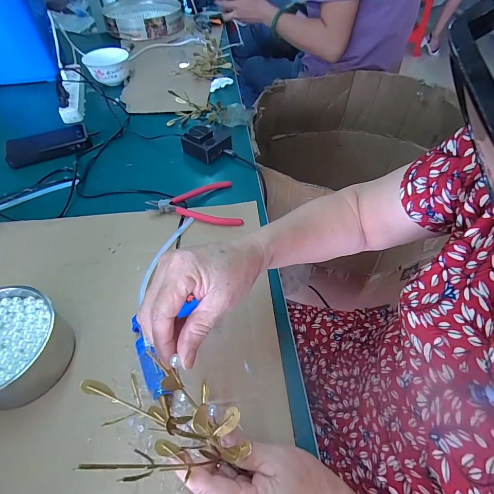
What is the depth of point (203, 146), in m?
0.58
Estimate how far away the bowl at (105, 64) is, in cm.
83.7
